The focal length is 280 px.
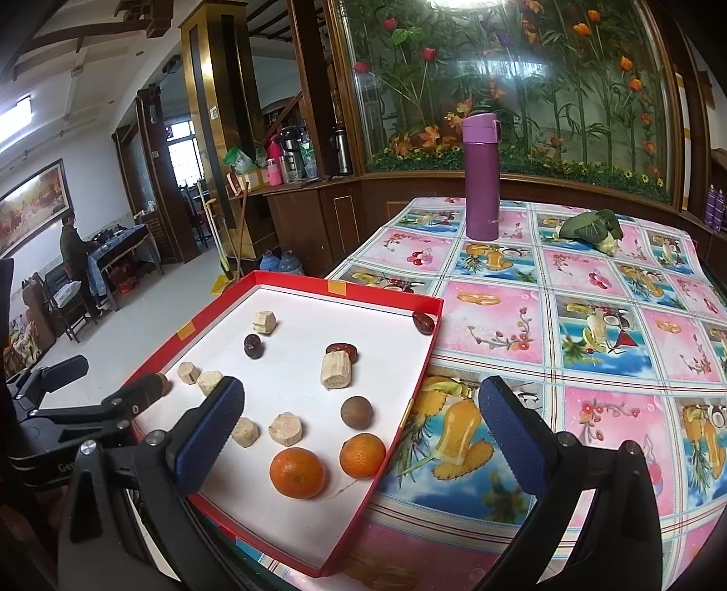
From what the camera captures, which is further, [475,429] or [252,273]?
[252,273]

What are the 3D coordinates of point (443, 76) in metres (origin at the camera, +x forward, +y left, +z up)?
(0.985, -0.402, 1.074)

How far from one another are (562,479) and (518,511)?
12.4cm

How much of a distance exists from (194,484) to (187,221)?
3952 millimetres

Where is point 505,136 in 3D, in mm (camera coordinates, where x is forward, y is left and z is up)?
(1044, -700, 787)

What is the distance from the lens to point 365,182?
4.714ft

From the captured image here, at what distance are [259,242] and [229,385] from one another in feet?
7.144

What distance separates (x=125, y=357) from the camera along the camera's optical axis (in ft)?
5.240

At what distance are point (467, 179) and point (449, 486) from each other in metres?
0.445

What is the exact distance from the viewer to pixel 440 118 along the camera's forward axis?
1118 millimetres

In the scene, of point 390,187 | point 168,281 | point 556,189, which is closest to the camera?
point 556,189

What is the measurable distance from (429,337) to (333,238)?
55.17 inches

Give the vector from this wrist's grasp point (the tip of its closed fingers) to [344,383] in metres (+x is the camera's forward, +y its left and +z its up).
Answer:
(0.094, 0.014, -0.032)

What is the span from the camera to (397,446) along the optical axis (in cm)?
18.3

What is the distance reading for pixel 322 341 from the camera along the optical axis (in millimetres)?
279

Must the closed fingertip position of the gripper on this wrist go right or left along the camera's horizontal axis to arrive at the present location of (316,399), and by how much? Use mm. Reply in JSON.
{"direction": "left", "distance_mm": 37}

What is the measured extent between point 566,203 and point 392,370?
4.226 feet

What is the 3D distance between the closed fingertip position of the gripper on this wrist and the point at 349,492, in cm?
9.4

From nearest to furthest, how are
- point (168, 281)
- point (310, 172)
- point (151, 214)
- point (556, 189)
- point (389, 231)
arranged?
1. point (389, 231)
2. point (556, 189)
3. point (310, 172)
4. point (168, 281)
5. point (151, 214)

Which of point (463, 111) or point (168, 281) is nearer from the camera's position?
point (463, 111)

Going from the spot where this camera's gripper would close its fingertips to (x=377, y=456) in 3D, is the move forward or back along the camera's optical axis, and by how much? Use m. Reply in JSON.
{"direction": "forward", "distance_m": 0.022}

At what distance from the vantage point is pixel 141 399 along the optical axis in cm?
11.9

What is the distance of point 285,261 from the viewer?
1.628 m

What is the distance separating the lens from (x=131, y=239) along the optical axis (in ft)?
8.309

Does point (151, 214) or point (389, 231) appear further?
point (151, 214)

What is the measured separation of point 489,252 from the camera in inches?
16.41

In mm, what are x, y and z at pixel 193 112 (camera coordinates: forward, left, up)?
(1595, 1353, 1520)
